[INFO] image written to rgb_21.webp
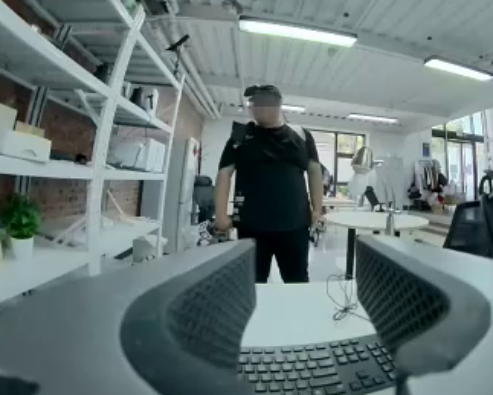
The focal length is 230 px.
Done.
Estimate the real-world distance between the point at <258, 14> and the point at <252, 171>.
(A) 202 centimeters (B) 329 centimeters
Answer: A
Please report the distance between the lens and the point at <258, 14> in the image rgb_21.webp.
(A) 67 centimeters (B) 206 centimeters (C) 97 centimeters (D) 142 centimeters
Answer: B
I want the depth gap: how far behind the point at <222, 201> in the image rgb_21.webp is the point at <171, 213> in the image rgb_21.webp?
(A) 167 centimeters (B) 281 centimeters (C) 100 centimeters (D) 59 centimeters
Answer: A
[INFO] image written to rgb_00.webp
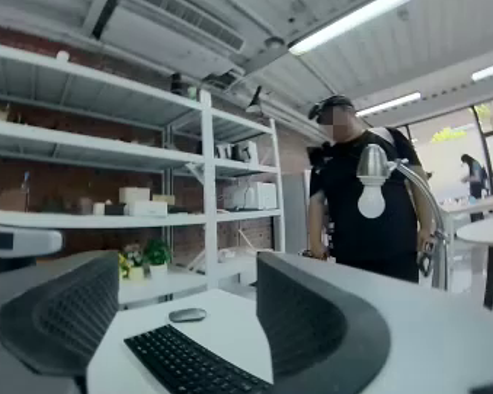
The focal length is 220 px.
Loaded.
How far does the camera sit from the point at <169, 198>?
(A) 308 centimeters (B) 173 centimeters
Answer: B
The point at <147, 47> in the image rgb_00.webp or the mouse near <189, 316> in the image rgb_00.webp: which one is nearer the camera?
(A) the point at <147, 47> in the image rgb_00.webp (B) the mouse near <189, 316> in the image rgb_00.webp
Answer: B
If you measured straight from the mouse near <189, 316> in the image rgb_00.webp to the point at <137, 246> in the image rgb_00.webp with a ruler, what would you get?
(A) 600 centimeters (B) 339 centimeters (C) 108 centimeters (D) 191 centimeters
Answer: C
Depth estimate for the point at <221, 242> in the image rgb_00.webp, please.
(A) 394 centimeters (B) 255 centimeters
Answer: B
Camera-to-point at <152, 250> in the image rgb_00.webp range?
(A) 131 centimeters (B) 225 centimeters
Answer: A
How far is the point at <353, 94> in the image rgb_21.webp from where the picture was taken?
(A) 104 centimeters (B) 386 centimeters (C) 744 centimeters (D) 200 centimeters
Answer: B
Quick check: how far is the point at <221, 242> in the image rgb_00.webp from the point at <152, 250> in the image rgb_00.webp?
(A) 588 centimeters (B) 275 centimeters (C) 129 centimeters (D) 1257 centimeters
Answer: C
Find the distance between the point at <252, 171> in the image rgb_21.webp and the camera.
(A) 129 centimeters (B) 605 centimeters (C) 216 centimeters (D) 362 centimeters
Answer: A
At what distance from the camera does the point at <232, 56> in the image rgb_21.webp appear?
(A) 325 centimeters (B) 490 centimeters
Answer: A
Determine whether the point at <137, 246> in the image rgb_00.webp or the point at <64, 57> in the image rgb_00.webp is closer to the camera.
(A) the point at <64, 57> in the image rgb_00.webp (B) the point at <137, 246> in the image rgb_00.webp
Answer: A
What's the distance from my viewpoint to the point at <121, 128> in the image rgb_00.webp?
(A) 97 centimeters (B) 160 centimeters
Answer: B
